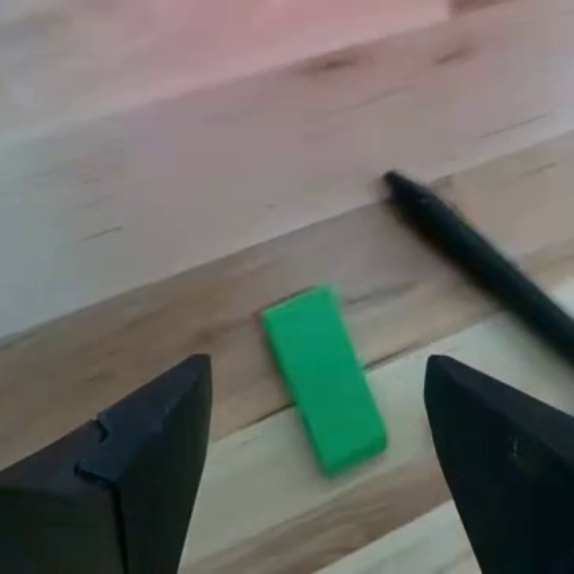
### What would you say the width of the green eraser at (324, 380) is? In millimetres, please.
21 millimetres, roughly.

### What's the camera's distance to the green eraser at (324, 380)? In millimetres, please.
137 millimetres or so.

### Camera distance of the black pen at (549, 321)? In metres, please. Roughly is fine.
0.15 metres or so.

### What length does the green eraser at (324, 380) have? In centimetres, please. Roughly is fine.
Estimated 5 centimetres.

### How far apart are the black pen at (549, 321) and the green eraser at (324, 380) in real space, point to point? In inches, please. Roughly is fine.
3 inches or so.

